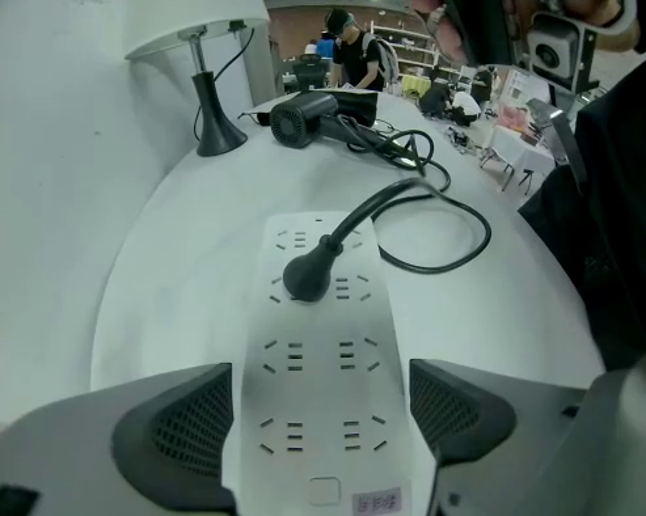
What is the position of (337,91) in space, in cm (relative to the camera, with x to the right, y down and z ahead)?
(4.2, -50.9, 50.6)

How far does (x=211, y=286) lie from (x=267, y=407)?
0.370 ft

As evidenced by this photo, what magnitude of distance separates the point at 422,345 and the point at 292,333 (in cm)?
9.7

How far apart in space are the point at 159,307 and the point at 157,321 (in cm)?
1.4

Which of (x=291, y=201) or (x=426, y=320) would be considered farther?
(x=291, y=201)

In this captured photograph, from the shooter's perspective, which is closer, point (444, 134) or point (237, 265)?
point (237, 265)

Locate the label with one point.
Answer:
(380,503)

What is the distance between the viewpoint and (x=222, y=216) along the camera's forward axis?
0.680ft

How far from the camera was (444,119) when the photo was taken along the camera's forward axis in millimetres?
2409

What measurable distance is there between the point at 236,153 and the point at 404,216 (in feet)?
0.909

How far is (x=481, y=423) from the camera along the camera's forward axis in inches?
1.38

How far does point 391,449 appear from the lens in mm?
74

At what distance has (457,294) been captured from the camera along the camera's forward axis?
0.504 ft

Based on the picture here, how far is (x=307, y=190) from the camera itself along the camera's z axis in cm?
23.0

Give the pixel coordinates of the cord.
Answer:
(367,206)

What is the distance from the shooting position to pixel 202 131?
11.23 inches

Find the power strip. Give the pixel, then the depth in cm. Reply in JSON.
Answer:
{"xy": [323, 314], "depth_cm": 11.8}

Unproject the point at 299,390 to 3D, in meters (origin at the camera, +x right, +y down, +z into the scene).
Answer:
(-0.013, 0.072, 0.093)

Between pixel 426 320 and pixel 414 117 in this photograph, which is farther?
pixel 414 117

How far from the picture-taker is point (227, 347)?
12.9 cm
